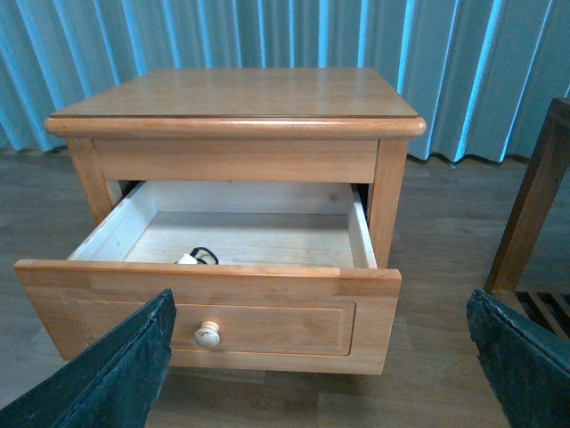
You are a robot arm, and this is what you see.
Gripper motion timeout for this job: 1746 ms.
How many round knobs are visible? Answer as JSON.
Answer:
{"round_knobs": 1}
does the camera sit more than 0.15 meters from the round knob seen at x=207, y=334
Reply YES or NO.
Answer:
YES
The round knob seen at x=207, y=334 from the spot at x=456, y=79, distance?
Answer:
1.415 meters
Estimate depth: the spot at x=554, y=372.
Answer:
0.070 meters
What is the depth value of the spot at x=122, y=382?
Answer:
0.074 meters
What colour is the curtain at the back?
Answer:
The curtain is blue.
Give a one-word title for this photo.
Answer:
Drawer
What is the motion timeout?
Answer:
The gripper motion timeout is 1746 ms.
